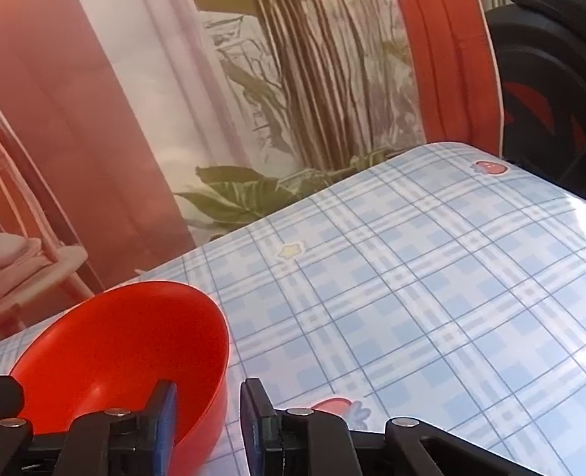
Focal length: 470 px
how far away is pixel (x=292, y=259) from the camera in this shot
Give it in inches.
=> 11.6
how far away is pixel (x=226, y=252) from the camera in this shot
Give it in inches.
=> 12.8
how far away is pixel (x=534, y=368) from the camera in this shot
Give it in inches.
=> 7.3
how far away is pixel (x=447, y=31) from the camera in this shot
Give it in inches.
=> 17.8
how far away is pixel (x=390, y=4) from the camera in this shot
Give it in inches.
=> 16.8
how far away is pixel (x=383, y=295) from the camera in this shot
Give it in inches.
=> 9.7
